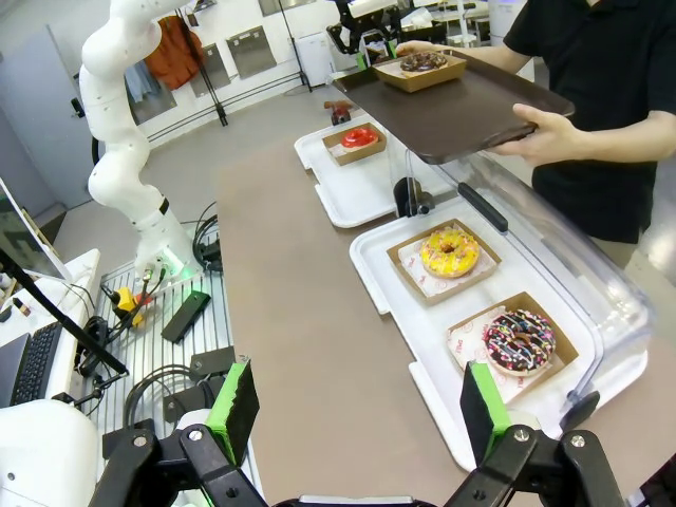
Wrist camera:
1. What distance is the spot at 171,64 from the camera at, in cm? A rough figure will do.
324 cm.
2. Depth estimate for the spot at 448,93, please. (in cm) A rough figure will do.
59 cm.
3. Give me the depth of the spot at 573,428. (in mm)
357 mm.
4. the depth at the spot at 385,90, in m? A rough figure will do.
0.67 m.
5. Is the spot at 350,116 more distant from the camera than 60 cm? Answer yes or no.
Yes.
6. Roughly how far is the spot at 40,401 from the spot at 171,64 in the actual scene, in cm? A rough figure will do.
387 cm.
